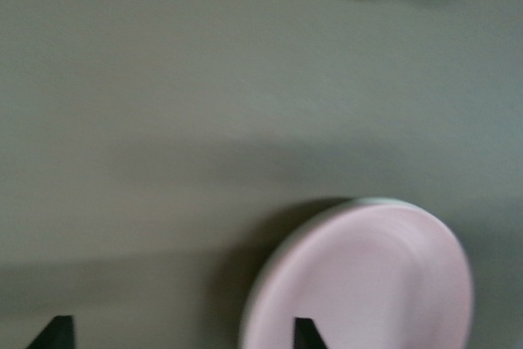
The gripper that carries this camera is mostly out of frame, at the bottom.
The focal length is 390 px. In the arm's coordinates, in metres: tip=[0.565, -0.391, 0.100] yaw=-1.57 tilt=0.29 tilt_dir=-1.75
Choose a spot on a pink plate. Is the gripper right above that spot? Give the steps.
Pink plate: at (374, 268)
Spot straight below the gripper: (151, 270)
Offset right in the picture: about 0.166 m
Offset up in the picture: about -0.012 m
Picture right, in the arm's axes = (cos(yaw), sin(yaw)) = (cos(-1.57), sin(-1.57)) = (0.001, -1.000)
Picture up, in the arm's axes = (-sin(yaw), cos(yaw)) = (1.000, 0.001)
Move = offset right * picture right + offset up * picture up = 0.166 * (0.001, -1.000) + (-0.012) * (1.000, 0.001) = (-0.012, -0.166) m
Target = tip + move = (0.565, -0.391) + (-0.012, -0.166) = (0.553, -0.557) m
Length of the move = sqrt((-0.012)^2 + (-0.166)^2) = 0.166 m
Lined up (within 0.02 m)? 0.166 >= 0.02, so no
